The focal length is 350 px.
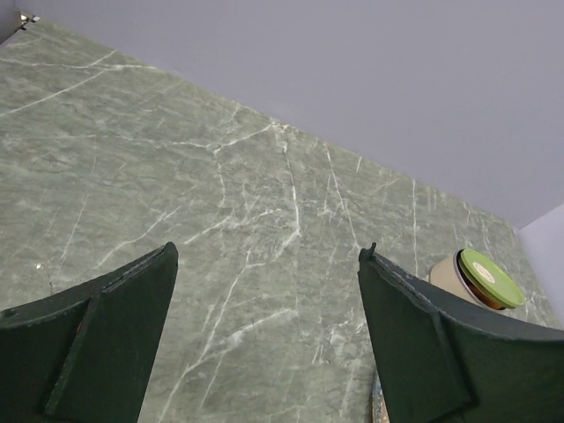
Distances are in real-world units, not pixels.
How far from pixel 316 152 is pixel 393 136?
171mm

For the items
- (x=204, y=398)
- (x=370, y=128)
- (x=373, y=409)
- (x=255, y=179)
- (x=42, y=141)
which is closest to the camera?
(x=204, y=398)

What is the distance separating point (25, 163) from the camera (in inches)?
15.61

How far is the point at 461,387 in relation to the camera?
0.065 m

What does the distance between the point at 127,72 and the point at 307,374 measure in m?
0.535

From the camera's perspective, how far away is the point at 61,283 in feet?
1.122

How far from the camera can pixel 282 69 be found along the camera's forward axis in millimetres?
614

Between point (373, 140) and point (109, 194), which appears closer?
point (109, 194)

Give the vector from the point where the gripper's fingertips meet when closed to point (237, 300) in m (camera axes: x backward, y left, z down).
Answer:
(-0.269, 0.047, 0.087)

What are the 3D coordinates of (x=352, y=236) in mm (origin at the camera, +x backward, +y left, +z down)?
(-581, -120, 38)

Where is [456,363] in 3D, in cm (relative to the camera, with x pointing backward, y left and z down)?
(-6.6, -3.4, 2.9)

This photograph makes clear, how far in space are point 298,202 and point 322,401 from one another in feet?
0.968

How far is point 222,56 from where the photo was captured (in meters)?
0.600

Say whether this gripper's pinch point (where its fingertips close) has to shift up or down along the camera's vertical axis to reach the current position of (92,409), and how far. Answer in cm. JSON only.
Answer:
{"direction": "down", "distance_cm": 3.2}

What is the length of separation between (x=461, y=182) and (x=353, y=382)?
579mm

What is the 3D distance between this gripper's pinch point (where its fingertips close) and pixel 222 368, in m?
0.266

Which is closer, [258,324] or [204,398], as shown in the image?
[204,398]

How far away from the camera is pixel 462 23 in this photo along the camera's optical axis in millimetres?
547

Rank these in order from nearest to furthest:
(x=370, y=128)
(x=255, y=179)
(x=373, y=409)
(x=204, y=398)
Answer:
1. (x=204, y=398)
2. (x=373, y=409)
3. (x=255, y=179)
4. (x=370, y=128)

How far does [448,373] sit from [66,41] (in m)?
0.678

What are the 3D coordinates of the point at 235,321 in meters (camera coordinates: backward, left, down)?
(-0.401, 0.052, 0.125)

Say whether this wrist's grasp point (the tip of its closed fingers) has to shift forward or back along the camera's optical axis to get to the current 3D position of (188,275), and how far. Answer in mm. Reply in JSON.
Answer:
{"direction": "forward", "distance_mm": 259}

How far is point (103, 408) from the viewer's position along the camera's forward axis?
91 millimetres

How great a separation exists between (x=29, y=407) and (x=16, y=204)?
0.382m

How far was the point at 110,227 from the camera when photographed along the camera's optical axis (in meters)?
0.399

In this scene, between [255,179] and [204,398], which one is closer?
[204,398]

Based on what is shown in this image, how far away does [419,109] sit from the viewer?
0.665m
